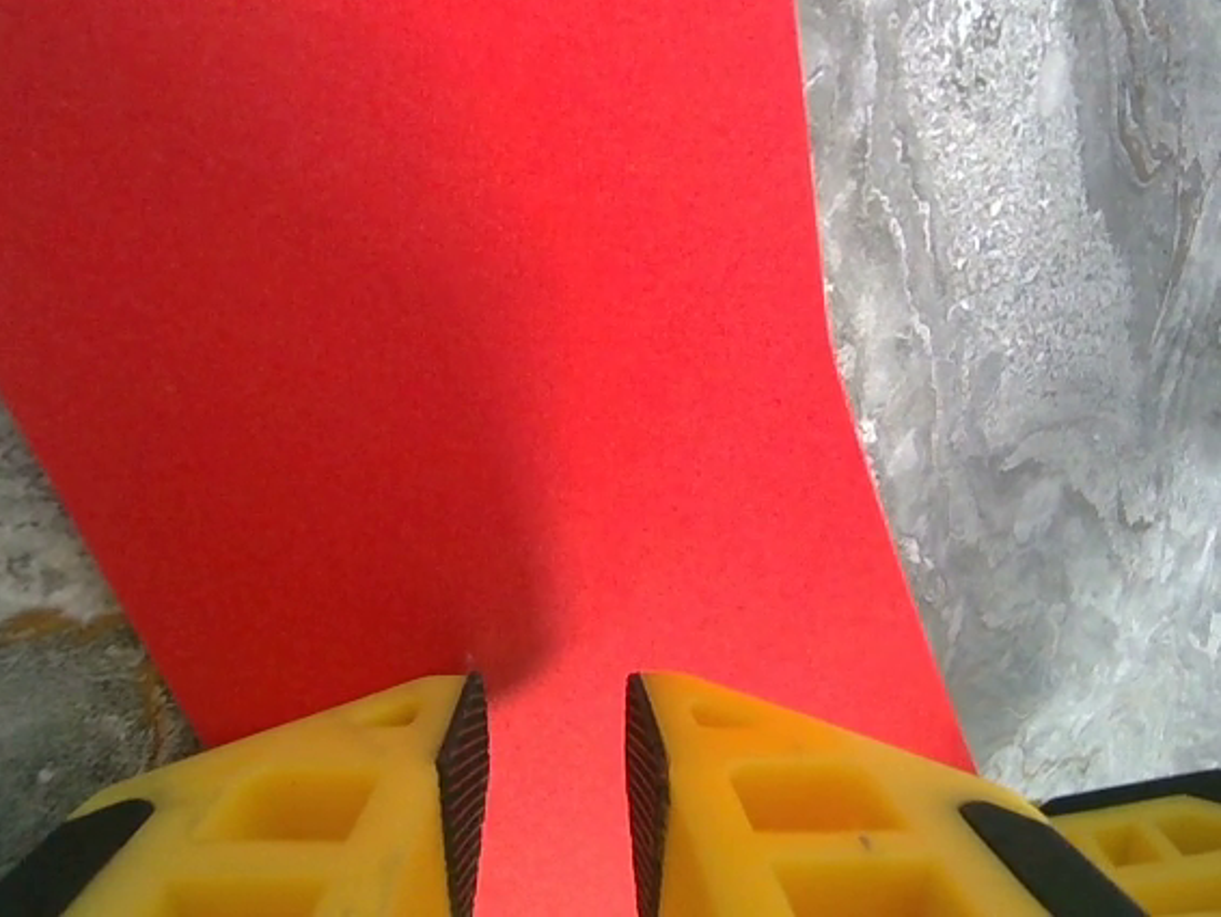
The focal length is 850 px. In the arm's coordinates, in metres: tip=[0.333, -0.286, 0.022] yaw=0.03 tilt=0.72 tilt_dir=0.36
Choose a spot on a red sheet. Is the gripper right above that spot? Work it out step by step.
Red sheet: pixel (361, 221)
Going straight down, the gripper lands at: (536, 706)
Gap right in the picture ≈ -0.019 m
Gap up in the picture ≈ 0.054 m
Picture right, in the arm's axes = (cos(yaw), sin(yaw)) = (cos(0.03), sin(0.03)) = (1.000, 0.030)
Picture up, in the arm's axes = (-sin(yaw), cos(yaw)) = (-0.030, 1.000)
Move = gap right · picture right + gap up · picture up = -0.019 · (1.000, 0.030) + 0.054 · (-0.030, 1.000) = (-0.021, 0.053) m
New position = tip + move = (0.333, -0.286) + (-0.021, 0.053) = (0.312, -0.233) m
Distance to move = √((-0.021)² + 0.053²) = 0.057 m
Lined up (within 0.02 m)? 0.057 ≥ 0.02, so no
